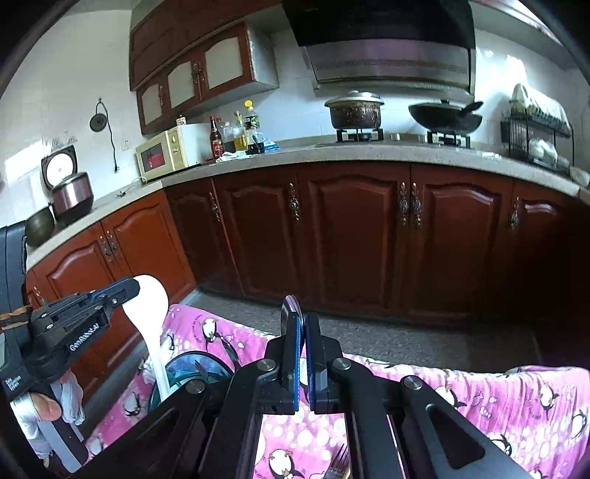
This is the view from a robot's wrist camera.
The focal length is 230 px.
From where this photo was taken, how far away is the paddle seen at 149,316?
About 202 mm.
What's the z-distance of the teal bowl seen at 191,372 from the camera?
About 201 mm.
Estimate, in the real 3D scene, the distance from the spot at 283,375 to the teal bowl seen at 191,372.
About 179 mm.
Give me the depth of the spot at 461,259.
About 691 mm.
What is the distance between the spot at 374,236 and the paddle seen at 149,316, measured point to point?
About 756 mm.
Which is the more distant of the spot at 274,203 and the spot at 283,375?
The spot at 274,203.
